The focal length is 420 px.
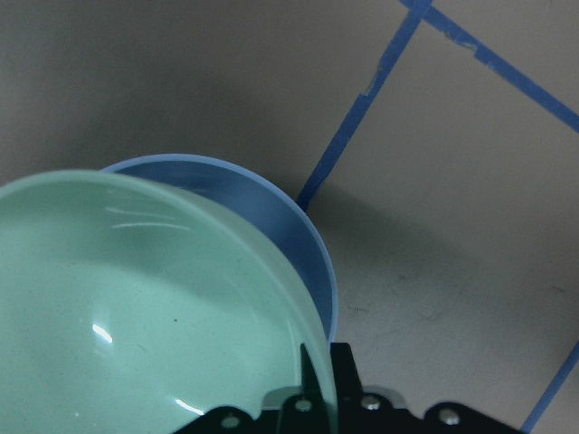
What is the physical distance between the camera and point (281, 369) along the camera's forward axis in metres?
0.175

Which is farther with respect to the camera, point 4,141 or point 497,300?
point 497,300

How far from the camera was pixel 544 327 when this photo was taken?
11.96 inches

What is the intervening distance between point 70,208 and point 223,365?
91mm

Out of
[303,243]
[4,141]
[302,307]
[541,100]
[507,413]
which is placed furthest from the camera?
[507,413]

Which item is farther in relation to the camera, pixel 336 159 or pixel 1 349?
pixel 336 159

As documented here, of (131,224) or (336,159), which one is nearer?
(131,224)

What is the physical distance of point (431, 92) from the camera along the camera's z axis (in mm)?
268

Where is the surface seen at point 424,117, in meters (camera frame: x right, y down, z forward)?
(0.085, -0.065, 0.270)

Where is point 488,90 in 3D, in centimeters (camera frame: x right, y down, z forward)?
(12.8, -8.3, 27.3)

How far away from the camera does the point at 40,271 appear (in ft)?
0.567

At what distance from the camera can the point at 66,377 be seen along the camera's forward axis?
179 millimetres

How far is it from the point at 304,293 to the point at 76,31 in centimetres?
19.6

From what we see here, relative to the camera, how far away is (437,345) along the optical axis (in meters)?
0.295

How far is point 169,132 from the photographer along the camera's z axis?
0.827 feet

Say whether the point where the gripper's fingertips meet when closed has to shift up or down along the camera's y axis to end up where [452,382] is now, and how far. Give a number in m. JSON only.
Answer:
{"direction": "down", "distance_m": 0.060}

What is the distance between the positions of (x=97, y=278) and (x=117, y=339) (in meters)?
0.028

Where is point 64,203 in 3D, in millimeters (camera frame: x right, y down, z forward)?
(-90, -6, 166)

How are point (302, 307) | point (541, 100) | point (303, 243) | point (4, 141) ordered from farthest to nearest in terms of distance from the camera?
point (541, 100) > point (4, 141) > point (303, 243) > point (302, 307)

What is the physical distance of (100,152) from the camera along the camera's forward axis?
9.80 inches

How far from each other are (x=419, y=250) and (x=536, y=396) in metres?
0.149

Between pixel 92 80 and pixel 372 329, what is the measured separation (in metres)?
0.235

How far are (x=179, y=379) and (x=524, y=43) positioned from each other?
285mm

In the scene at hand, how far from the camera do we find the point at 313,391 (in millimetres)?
121

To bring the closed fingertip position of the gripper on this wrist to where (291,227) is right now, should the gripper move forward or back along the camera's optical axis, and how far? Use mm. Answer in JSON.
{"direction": "forward", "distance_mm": 54}

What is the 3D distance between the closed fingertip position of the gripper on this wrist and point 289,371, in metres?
0.020

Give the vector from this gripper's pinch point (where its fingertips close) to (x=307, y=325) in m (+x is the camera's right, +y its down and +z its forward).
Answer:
(-0.007, -0.016, 0.003)
